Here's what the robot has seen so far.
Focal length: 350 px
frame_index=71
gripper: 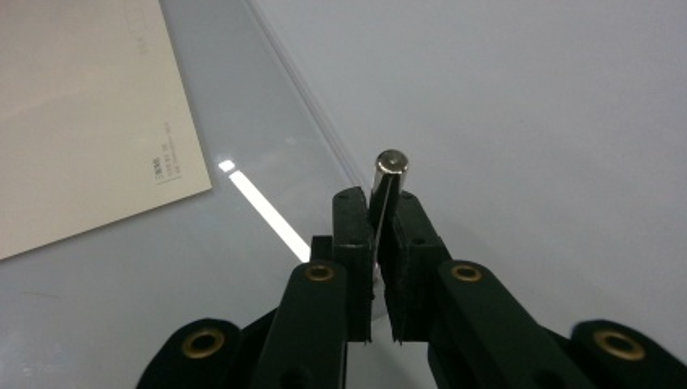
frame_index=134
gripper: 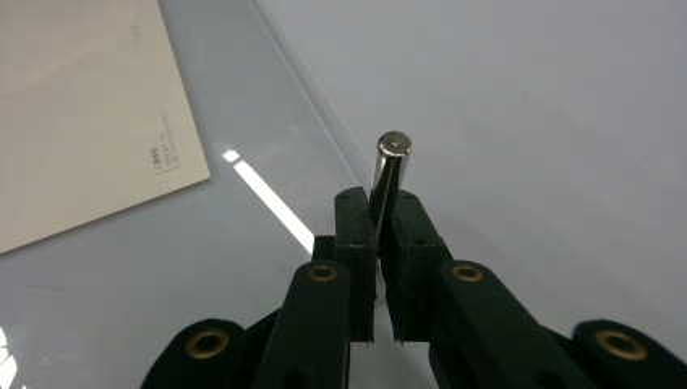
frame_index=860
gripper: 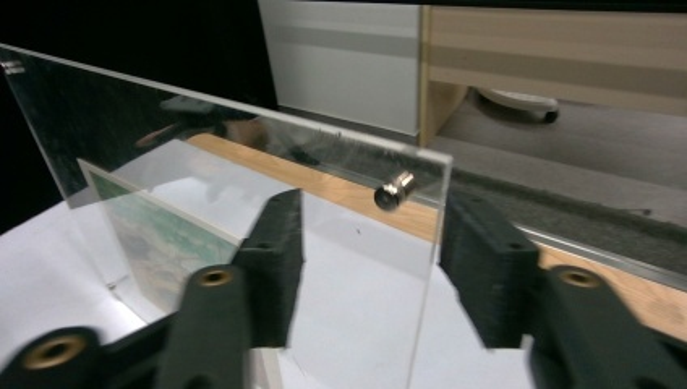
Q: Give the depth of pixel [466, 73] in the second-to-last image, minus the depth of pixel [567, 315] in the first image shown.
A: 4.7 cm
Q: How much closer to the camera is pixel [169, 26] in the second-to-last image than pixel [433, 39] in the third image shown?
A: 104.6 cm
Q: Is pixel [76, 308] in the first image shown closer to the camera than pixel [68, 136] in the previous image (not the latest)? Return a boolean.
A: true
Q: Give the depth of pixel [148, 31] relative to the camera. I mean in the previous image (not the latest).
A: 17.9 cm
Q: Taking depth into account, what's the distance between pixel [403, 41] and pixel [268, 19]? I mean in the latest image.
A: 60.1 cm
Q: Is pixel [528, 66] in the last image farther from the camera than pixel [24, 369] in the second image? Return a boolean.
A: true
